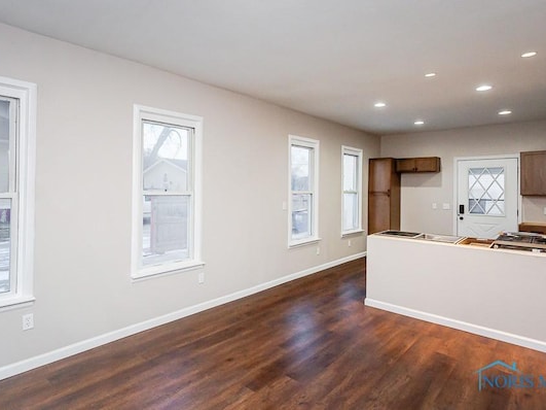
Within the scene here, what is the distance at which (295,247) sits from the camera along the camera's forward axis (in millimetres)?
5364

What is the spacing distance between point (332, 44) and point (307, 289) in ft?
10.3

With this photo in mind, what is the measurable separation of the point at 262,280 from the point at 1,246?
9.94 feet

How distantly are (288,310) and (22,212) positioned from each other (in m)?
2.79

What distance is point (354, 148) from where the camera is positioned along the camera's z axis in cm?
679

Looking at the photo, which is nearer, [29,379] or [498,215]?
[29,379]

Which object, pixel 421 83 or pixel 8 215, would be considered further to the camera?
pixel 421 83

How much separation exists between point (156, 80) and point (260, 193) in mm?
1949

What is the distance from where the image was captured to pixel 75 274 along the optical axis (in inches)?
114

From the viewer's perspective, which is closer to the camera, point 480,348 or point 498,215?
point 480,348

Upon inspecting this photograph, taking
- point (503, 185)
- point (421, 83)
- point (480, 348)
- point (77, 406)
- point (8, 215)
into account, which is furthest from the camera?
point (503, 185)

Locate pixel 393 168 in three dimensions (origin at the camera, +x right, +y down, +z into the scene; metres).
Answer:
(2.45, -0.75, 7.19)

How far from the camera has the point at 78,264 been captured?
2.91 metres

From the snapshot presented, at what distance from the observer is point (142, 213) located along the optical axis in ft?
11.2

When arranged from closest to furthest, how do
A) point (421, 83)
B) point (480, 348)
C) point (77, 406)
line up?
point (77, 406) → point (480, 348) → point (421, 83)

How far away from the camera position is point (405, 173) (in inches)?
293

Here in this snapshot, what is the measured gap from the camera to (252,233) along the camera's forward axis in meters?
4.60

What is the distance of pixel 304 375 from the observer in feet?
8.63

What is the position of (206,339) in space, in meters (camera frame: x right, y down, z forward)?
(-0.63, 1.26, 3.21)

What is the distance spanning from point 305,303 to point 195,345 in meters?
1.62

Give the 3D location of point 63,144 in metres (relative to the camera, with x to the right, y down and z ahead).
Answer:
(-1.73, -0.50, 2.78)

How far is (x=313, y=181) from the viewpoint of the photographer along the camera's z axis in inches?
227

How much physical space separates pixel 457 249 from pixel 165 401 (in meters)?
3.04
